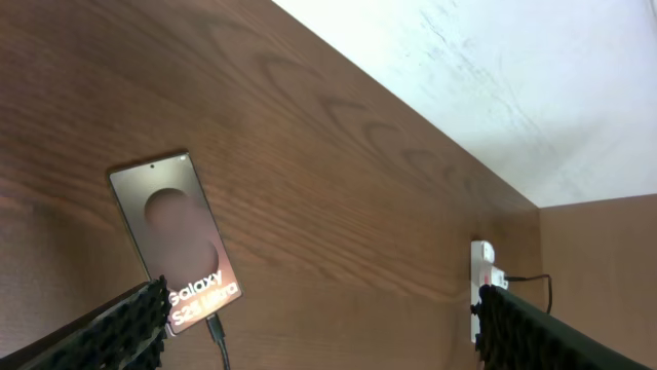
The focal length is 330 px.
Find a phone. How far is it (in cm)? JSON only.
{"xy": [156, 186], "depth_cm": 32.1}
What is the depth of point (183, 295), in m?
0.32
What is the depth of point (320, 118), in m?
0.49
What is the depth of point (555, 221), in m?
1.02
